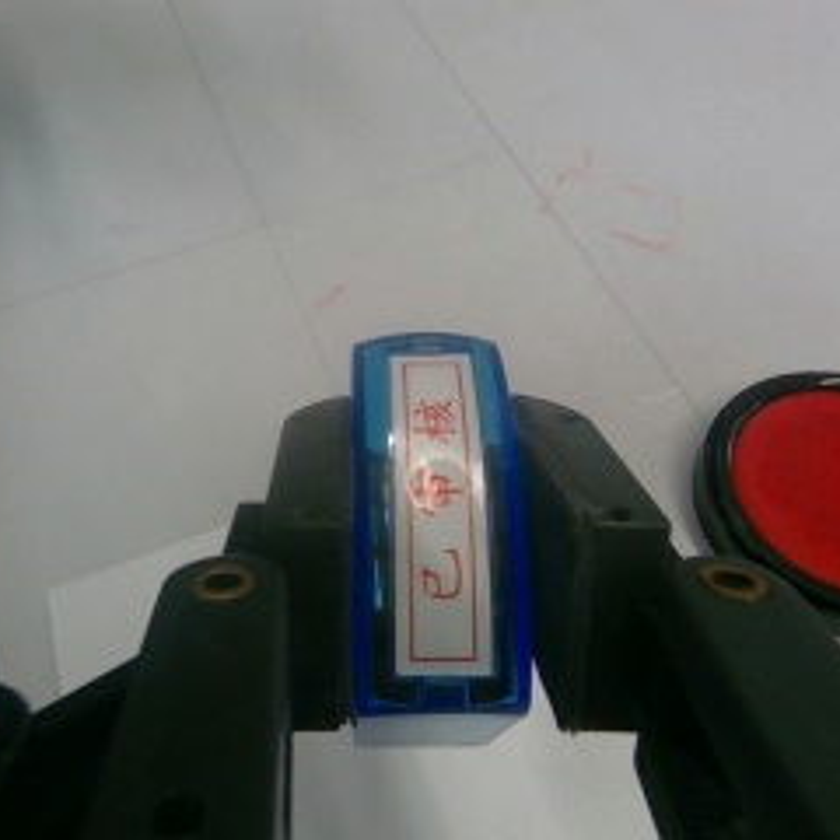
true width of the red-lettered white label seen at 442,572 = 0.010 m.
